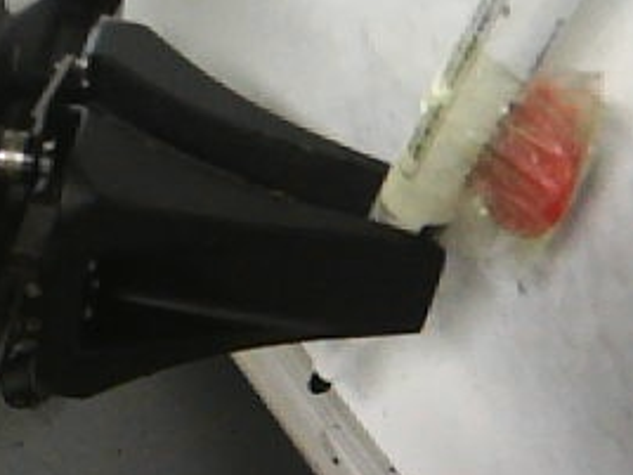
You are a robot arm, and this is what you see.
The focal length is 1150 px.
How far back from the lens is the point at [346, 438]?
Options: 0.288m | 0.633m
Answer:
0.288m
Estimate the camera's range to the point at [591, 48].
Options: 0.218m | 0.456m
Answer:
0.218m
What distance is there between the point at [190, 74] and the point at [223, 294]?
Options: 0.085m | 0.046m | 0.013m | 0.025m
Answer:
0.046m
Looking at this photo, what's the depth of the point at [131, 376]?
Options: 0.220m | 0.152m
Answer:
0.220m
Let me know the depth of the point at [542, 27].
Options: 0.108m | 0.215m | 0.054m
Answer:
0.215m
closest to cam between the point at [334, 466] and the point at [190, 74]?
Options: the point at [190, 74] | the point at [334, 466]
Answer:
the point at [190, 74]
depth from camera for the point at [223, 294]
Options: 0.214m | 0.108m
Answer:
0.214m
